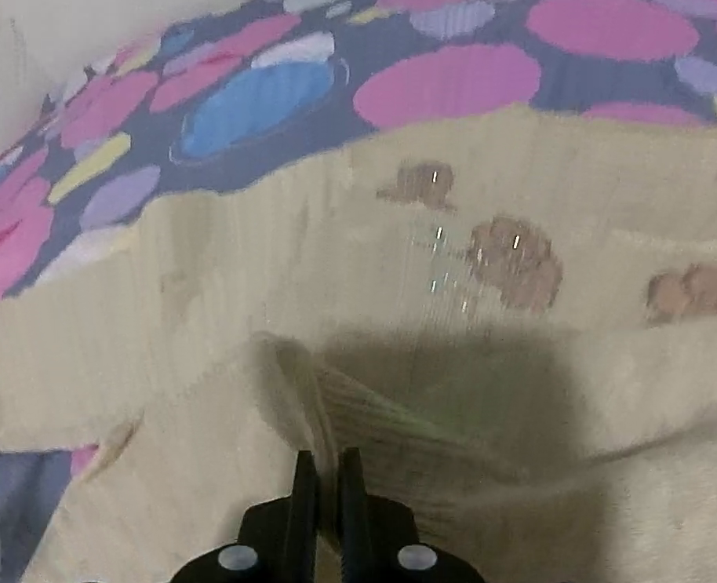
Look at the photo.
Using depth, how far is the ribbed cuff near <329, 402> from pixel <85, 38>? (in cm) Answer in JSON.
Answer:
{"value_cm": 102.0}
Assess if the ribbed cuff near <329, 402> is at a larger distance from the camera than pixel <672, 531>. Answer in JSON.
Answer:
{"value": true}
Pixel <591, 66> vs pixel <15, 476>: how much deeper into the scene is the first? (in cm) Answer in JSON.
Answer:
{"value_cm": 10.2}
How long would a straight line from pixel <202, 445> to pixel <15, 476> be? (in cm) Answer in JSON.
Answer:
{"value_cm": 11.6}
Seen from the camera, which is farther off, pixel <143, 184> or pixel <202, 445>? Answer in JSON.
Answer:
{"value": "pixel <143, 184>"}
